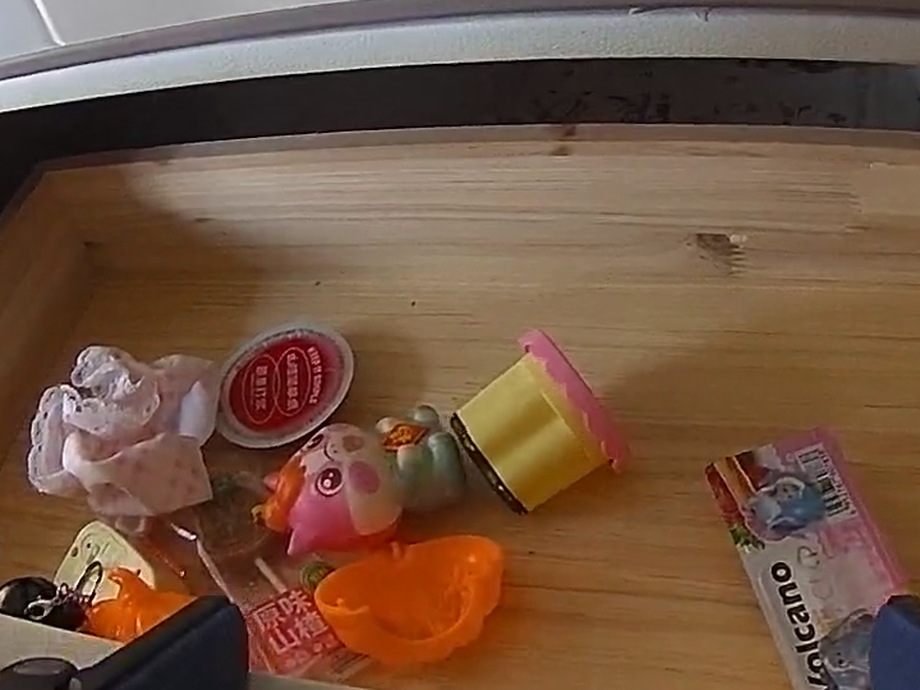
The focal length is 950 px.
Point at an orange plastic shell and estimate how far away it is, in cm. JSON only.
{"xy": [414, 590], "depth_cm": 28.5}
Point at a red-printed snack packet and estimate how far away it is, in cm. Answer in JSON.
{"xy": [294, 626], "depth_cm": 28.6}
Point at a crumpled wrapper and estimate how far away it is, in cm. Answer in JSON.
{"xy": [116, 435], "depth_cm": 31.5}
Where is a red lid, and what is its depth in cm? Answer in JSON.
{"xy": [285, 390], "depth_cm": 35.3}
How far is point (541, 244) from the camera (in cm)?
38.1
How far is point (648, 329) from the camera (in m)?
0.36
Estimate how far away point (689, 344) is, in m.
0.35
